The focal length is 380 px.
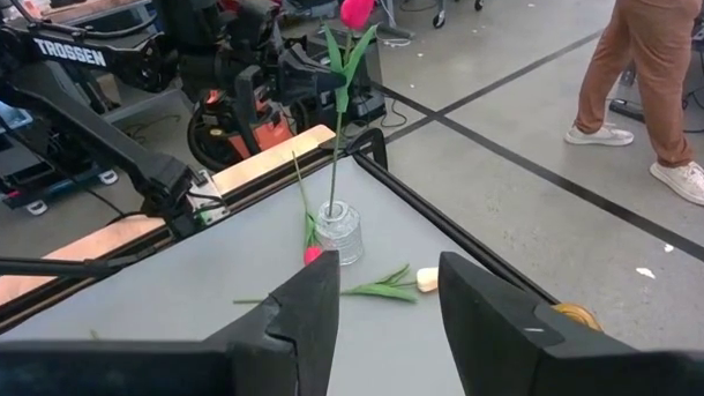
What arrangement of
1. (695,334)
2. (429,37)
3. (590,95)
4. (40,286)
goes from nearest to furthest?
1. (40,286)
2. (695,334)
3. (590,95)
4. (429,37)

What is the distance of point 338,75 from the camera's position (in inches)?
17.15

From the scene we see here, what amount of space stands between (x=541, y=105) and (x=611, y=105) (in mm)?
383

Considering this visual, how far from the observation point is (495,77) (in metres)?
2.72

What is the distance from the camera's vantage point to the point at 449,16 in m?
3.75

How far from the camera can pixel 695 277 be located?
1.37 meters

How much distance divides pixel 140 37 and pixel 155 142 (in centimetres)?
250.7

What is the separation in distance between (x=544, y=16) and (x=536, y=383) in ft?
13.40

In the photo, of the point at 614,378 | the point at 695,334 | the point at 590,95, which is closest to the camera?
the point at 614,378

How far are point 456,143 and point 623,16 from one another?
3.149ft

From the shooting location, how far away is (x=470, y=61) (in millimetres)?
2975

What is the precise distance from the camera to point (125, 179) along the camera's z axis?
2.48 m

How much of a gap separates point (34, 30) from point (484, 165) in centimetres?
192.4

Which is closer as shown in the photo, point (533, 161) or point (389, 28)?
point (533, 161)

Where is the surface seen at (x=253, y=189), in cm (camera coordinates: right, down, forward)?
(-20.6, -1.7, 78.4)

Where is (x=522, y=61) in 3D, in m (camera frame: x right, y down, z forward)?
(1.304, -1.042, 2.832)

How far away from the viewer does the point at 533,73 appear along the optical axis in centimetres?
267.4

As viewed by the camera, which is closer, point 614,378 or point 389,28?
point 614,378

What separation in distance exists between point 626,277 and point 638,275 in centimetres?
5.0

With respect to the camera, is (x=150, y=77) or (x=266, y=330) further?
(x=150, y=77)

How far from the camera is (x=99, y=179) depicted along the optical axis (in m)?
2.48

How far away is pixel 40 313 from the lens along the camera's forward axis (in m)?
0.61

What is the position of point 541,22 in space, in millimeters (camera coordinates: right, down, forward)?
(1690, -1562, 3285)
